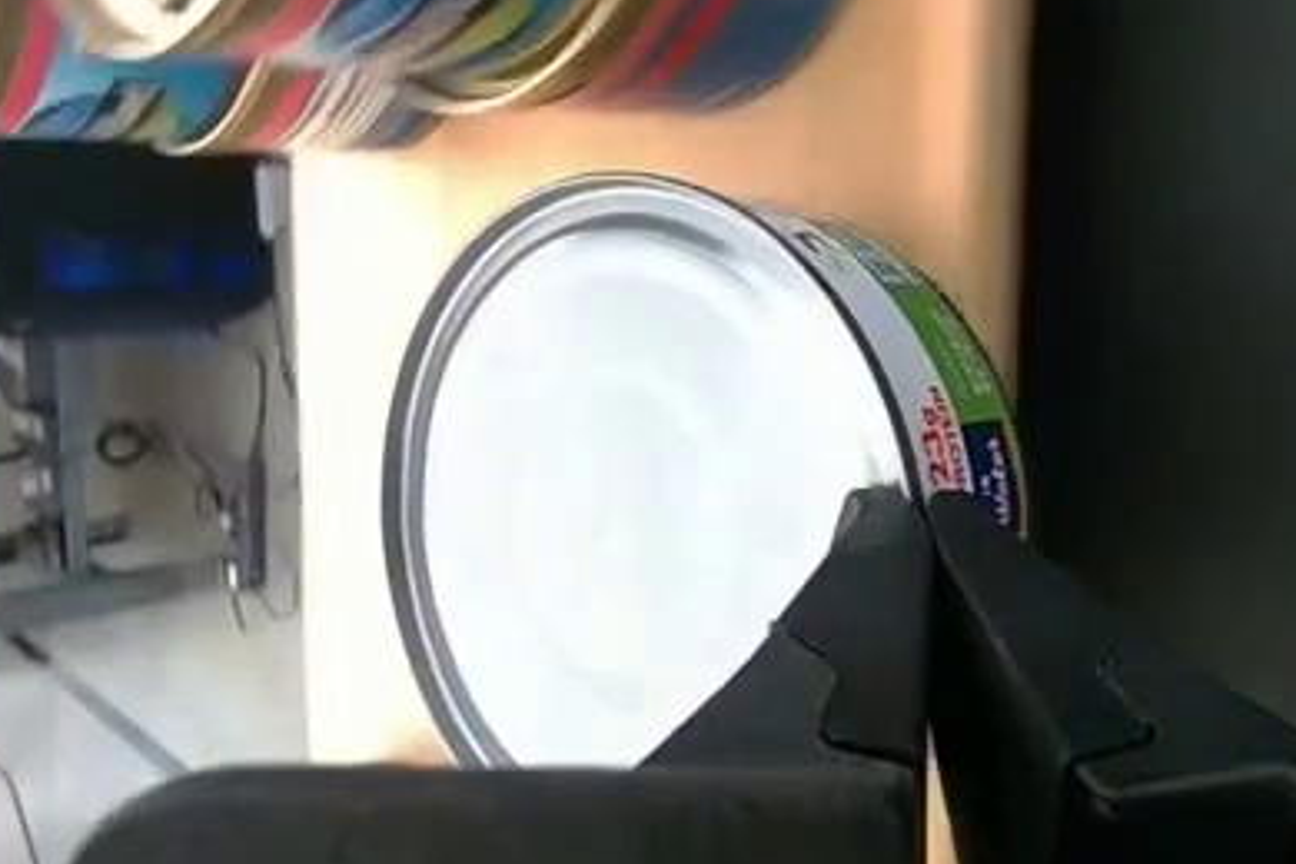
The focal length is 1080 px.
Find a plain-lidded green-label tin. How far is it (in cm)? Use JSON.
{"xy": [639, 480], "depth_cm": 13.5}
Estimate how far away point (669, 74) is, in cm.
14.8
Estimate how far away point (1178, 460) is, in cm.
17.7
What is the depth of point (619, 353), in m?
0.136
